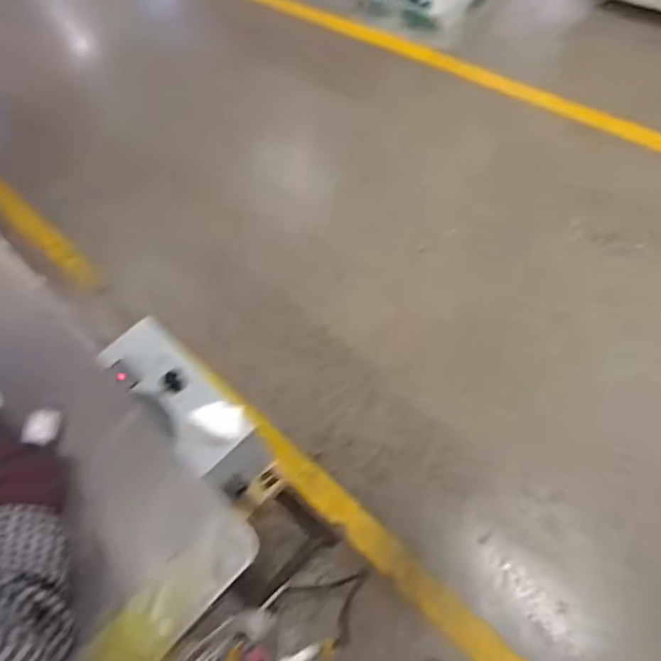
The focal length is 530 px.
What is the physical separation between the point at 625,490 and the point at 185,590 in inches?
55.92

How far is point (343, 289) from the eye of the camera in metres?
1.841

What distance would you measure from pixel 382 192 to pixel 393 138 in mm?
229

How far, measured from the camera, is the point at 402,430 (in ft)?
5.033

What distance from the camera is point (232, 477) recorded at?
2.595ft

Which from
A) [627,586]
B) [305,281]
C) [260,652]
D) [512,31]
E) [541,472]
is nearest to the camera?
[260,652]

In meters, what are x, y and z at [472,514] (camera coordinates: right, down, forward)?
(0.373, 0.485, 1.384)

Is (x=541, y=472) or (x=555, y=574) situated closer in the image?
(x=555, y=574)

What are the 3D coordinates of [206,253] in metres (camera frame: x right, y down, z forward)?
(-0.499, -0.310, 2.119)

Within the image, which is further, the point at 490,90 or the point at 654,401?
the point at 490,90

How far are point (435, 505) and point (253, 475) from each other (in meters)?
0.751

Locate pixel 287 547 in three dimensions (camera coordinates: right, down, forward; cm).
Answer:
(-10.8, 54.7, 132.7)

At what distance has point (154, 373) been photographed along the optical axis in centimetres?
83.1

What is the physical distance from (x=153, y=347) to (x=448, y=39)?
2.156 meters

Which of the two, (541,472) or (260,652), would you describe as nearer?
(260,652)

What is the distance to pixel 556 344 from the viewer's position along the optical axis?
175.7 cm

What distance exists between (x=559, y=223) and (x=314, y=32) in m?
1.326

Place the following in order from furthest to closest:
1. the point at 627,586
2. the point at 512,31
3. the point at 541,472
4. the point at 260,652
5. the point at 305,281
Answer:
1. the point at 512,31
2. the point at 305,281
3. the point at 541,472
4. the point at 627,586
5. the point at 260,652

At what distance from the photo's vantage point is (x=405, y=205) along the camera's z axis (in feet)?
6.757

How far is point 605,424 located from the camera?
5.143ft

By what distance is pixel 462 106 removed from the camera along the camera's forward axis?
2.021 m

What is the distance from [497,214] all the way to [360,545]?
1316 millimetres

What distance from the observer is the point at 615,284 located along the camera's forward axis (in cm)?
168.3
